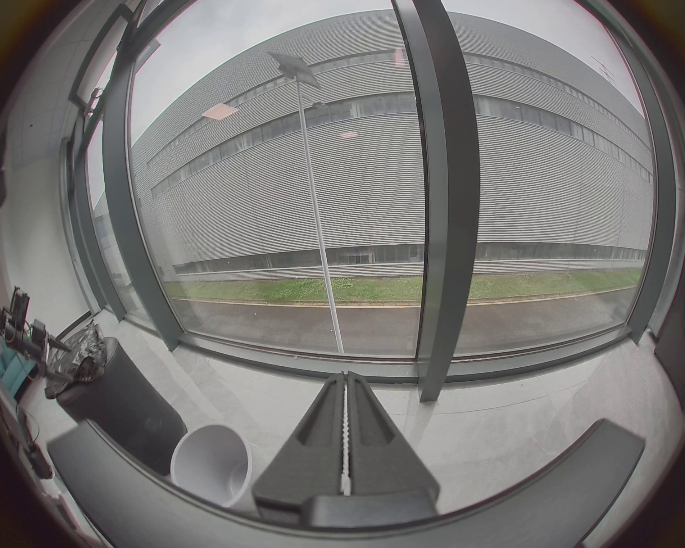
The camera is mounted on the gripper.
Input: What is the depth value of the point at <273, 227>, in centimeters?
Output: 58.2 cm.
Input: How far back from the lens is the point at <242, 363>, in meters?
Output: 0.813 m.
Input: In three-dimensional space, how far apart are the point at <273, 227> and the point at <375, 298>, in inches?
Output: 16.1 in.
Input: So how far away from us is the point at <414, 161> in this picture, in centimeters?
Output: 41.8 cm.
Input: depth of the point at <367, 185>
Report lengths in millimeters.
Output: 473 mm.
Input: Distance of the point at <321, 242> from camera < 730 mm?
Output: Yes.
